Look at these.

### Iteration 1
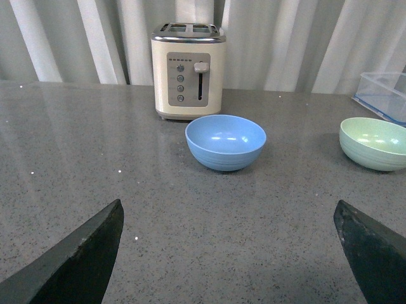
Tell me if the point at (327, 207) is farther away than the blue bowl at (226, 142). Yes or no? no

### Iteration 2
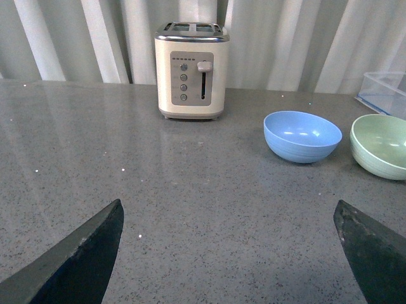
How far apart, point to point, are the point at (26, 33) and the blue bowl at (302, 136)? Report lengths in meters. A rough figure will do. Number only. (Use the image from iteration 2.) 0.80
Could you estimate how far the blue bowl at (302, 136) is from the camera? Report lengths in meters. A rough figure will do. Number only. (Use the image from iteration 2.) 0.50
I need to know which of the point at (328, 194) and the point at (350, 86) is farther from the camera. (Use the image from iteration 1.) point at (350, 86)
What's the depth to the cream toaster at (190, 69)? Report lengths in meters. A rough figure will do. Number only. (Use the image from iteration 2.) 0.50
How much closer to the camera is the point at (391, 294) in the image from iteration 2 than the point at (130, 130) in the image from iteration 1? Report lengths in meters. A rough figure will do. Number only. 0.46
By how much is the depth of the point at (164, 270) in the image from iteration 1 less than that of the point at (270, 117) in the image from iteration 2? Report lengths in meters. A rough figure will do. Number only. 0.22
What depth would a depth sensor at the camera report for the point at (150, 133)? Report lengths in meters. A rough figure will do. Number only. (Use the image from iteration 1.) 0.53
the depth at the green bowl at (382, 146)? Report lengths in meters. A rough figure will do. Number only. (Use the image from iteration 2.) 0.49
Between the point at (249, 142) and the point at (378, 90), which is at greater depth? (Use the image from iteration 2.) point at (378, 90)
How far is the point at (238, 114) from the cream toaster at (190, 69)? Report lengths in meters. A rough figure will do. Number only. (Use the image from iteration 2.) 0.18
